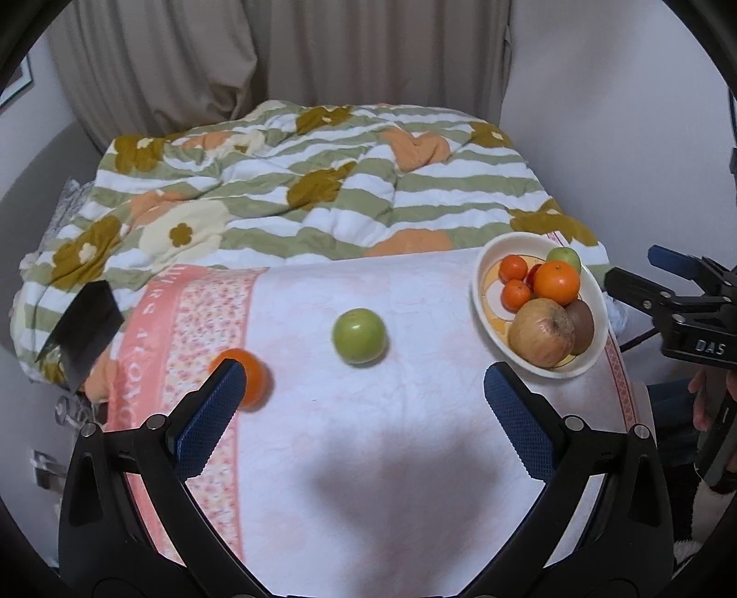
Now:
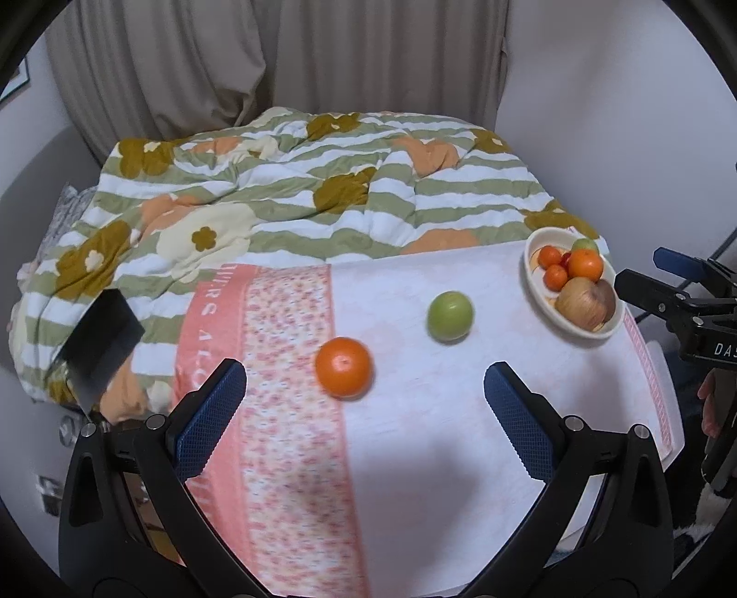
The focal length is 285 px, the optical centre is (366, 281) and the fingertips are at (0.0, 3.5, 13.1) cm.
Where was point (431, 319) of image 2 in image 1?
[335, 338]
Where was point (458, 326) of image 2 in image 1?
[364, 349]
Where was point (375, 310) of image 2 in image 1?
[288, 321]
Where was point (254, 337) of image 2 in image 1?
[179, 338]
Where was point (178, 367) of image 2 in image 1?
[119, 359]
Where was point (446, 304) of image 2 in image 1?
[348, 323]
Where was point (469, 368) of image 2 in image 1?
[376, 396]
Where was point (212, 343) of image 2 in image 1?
[146, 341]
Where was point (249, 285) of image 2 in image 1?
[184, 288]
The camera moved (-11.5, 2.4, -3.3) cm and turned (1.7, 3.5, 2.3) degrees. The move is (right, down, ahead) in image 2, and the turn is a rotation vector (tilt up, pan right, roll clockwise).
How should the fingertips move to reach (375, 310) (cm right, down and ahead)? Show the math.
Match in image 1: (288, 321)
Lens distortion: small
Without the rotation = (288, 321) rotated by (-1.7, -3.5, -2.3) degrees = (270, 334)
Parallax in x = 270 − 375 = -105 px
Pixels from centre = 270 − 366 = -96 px
Depth = (focal length × move right − pixels from centre × move ahead) ÷ parallax = (285 × (-11.5) − (-96) × (-3.3)) ÷ (-105) = (-3277.5 − 316.8) ÷ (-105) = -3594.3 ÷ (-105) = 34.2 cm
Right of the camera = (x − centre x) × depth ÷ focal length = (375 − 366) × 34.2 ÷ 285 = 1.1 cm
Down from the camera = (y − centre y) × depth ÷ focal length = (310 − 281) × 34.2 ÷ 285 = 3.5 cm
From the fingertips = (right, down, depth) − fingertips = (1.1, 3.5, 34.2) − (0.0, 3.5, 13.1) = (1.1, 0.0, 21.1) cm
Would the fingertips close on that exact spot? no
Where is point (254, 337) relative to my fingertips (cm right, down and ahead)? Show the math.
Match in image 1: (179, 338)
Lens distortion: too large to triangulate
Depth ≈ 30.9 cm
Right of the camera ≈ -13.1 cm
Down from the camera ≈ 6.6 cm
From the fingertips = (right, down, depth) − fingertips = (-13.1, 6.6, 30.9) − (0.0, 3.5, 13.1) = (-13.1, 3.1, 17.8) cm
Would the fingertips close on that exact spot? no
